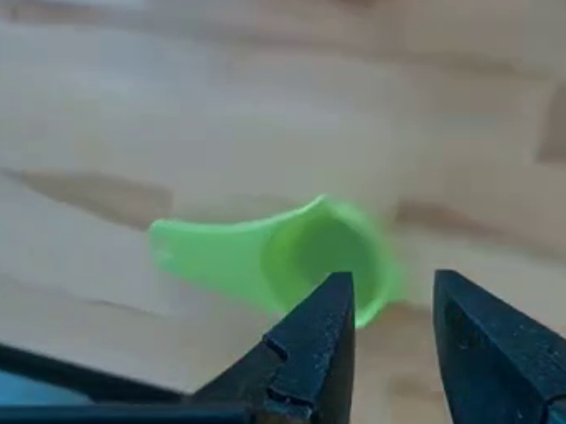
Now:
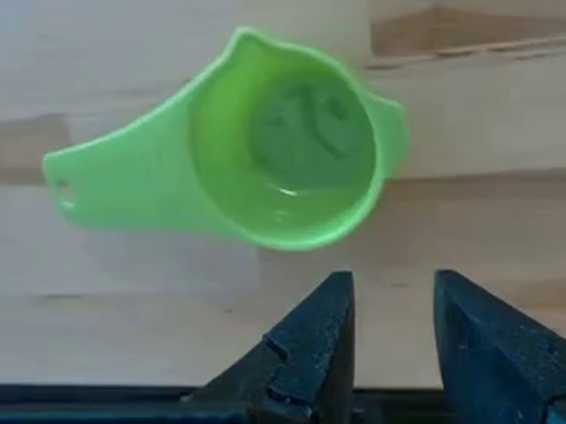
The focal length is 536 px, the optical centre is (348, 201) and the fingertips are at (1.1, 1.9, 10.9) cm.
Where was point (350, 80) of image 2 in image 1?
[378, 245]
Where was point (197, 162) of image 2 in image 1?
[263, 262]
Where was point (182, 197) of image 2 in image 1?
[248, 279]
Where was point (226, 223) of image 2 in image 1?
[272, 303]
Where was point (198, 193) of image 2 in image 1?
[261, 280]
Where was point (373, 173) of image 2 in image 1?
[378, 293]
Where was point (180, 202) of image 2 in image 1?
[245, 282]
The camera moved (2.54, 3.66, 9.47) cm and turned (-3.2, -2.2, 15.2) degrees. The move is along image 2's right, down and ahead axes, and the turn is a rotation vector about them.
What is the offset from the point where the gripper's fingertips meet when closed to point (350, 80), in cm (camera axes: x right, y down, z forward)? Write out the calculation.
Same point in image 1: (378, 245)
Lens distortion: small
With the camera's turn undone = (378, 245) rotated by (3.2, 2.2, -15.2) degrees = (405, 203)
Shift in y = 203 - 80 = 123 px
Pixels from centre = 203 - 201 = 2 px
Depth = (focal length * move down - pixels from centre * move ahead) / shift = (536 * 3.66 - 2 * 9.47) / 123 = (1961.76 - 18.94) / 123 = 1942.82 / 123 = 15.8 cm
Right of the camera = (x - centre x) * depth / focal length = (350 - 348) * 15.8 / 536 = 0.1 cm
Down from the camera = (y - centre y) * depth / focal length = (80 - 201) * 15.8 / 536 = -3.6 cm
From the fingertips = (right, down, depth) - fingertips = (0.1, -3.6, 15.8) - (1.1, 1.9, 10.9) = (-1.0, -5.5, 4.9) cm
Would the fingertips close on that exact spot? no
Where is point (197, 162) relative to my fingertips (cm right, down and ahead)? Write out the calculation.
Same point in image 1: (263, 262)
Lens distortion: small
With the camera's turn undone = (263, 262) rotated by (3.2, 2.2, -15.2) degrees = (299, 249)
Shift in x = 299 - 197 = 102 px
Pixels from centre = 299 - 348 = -49 px
Depth = (focal length * move right - pixels from centre * move ahead) / shift = (536 * 2.54 - (-49) * 9.47) / 102 = (1361.44 - (-464.03)) / 102 = 1825.47 / 102 = 17.9 cm
Right of the camera = (x - centre x) * depth / focal length = (197 - 348) * 17.9 / 536 = -5.0 cm
Down from the camera = (y - centre y) * depth / focal length = (162 - 201) * 17.9 / 536 = -1.3 cm
From the fingertips = (right, down, depth) - fingertips = (-5.0, -1.3, 17.9) - (1.1, 1.9, 10.9) = (-6.1, -3.2, 7.0) cm
Would the fingertips close on that exact spot? no
